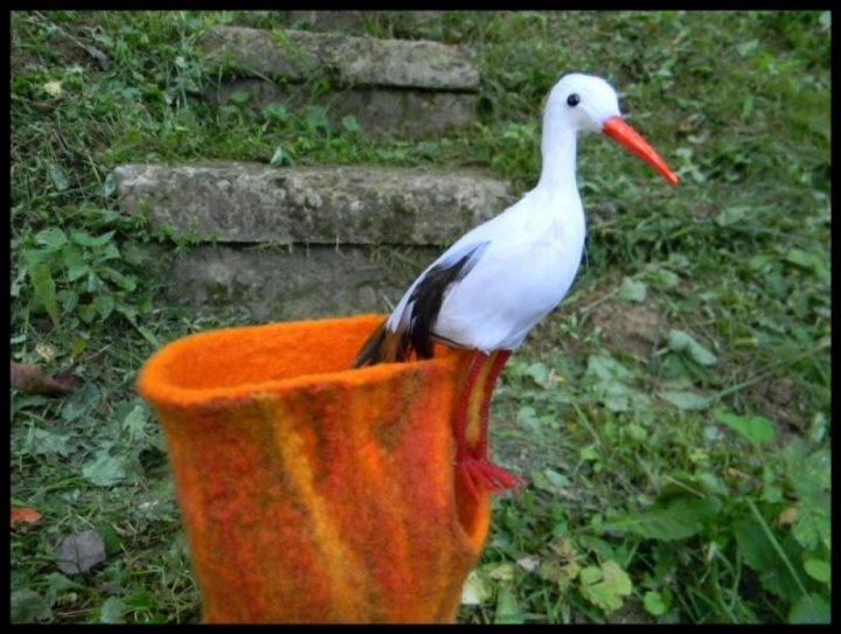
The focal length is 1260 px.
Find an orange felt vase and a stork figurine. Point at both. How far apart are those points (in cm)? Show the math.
Orange felt vase: at (317, 476), depth ≈ 50.9 cm
Stork figurine: at (507, 270), depth ≈ 51.7 cm
Offset across the image ≈ 11.4 cm
Depth offset = 51.7 − 50.9 = 0.8 cm
Total distance = √(offset across the image² + depth offset²) = √(11.4² + 0.8²) = 11.4 cm
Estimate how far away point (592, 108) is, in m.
0.535
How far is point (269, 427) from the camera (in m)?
0.496
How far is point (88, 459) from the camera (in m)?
0.679
